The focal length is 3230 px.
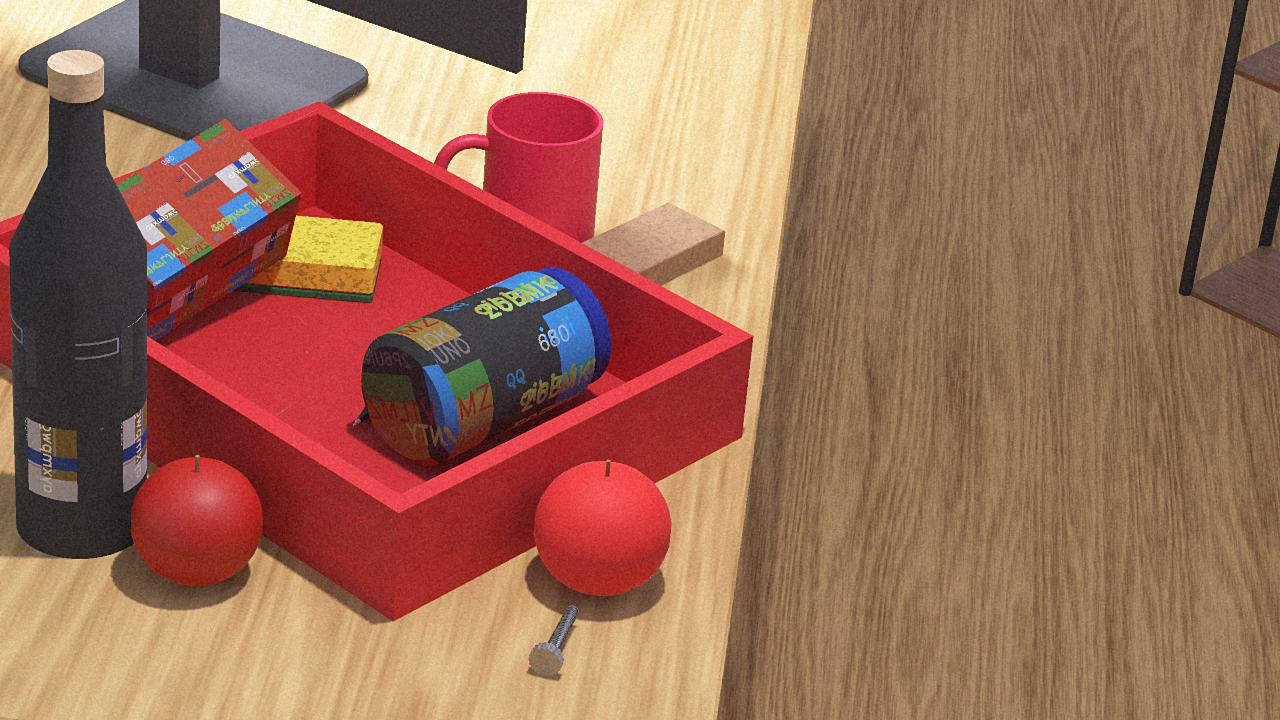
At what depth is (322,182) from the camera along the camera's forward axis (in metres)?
2.226

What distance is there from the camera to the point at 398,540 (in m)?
1.813

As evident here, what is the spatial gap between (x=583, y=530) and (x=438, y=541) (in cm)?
8.3

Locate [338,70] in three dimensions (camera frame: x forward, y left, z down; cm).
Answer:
(240.5, 22.4, -21.5)

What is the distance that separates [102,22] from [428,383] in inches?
25.31

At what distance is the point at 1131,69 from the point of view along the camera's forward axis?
423.0cm

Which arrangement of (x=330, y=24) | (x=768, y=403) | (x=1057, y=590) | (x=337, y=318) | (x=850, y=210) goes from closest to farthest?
(x=337, y=318)
(x=330, y=24)
(x=1057, y=590)
(x=768, y=403)
(x=850, y=210)

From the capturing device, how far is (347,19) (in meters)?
2.503

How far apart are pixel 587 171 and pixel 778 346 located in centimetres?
139.5

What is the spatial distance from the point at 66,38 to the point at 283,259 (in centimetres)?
39.4

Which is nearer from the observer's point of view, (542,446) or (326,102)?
(542,446)

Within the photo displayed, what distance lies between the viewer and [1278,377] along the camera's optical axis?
11.772ft

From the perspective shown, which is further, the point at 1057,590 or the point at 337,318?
the point at 1057,590

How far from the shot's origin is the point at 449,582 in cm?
186.7

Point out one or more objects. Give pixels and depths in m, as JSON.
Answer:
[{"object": "mug", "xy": [541, 158], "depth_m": 2.160}, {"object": "box", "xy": [208, 222], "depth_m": 2.037}]

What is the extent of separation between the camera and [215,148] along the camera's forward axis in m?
2.071

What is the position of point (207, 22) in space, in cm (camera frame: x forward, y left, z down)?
(234.2, 31.3, -24.5)

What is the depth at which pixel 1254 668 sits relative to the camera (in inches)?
122.70
